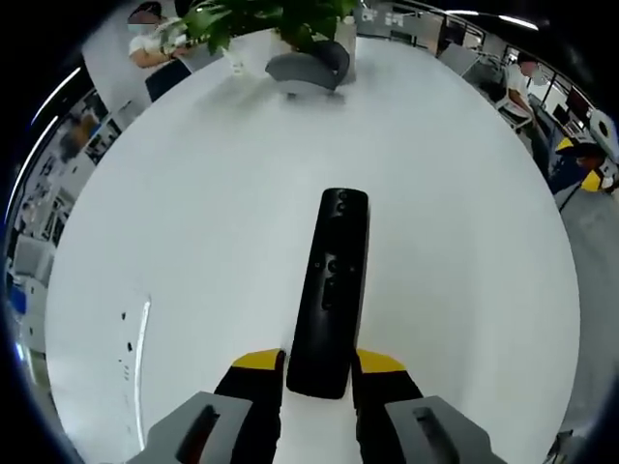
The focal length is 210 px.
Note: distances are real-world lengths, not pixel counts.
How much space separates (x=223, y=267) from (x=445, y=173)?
24.0 centimetres

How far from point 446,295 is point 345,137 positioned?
0.192 m

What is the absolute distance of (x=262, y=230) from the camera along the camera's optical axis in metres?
0.163

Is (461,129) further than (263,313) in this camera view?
Yes

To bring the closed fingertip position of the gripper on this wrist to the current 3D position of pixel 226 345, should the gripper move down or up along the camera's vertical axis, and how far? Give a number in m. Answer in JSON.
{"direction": "down", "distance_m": 0.021}

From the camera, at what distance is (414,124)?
0.735 ft

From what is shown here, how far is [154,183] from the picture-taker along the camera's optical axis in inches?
7.98

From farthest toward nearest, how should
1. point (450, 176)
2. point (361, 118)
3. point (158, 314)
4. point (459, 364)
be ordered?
point (361, 118) → point (450, 176) → point (158, 314) → point (459, 364)

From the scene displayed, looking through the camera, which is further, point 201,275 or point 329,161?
point 329,161

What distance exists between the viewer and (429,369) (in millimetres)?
115

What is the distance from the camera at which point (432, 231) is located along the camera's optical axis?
0.519 feet

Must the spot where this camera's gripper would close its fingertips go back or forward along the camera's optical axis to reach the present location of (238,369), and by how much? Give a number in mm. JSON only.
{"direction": "back", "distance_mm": 46}

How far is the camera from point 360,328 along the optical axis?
13.1 centimetres

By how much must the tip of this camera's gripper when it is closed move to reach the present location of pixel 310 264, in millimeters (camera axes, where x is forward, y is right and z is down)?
(16, -4, -40)

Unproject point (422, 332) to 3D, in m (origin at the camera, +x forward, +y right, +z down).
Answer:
(0.127, 0.074, 0.060)

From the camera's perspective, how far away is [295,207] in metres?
0.171

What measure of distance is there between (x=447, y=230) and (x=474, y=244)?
0.033m

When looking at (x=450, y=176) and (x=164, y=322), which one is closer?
(x=164, y=322)

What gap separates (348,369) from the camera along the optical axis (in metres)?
0.111

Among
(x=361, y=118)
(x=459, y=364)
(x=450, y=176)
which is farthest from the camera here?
(x=361, y=118)

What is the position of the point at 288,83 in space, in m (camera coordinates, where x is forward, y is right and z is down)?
(0.214, -0.045, -0.231)

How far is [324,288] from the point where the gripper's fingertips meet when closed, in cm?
2.6

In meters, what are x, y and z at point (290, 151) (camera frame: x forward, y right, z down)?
(0.201, -0.032, -0.105)

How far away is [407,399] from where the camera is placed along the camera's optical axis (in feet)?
0.194

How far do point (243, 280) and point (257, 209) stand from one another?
6.4cm

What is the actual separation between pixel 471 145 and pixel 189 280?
1.267 ft

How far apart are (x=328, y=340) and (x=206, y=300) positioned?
100 millimetres
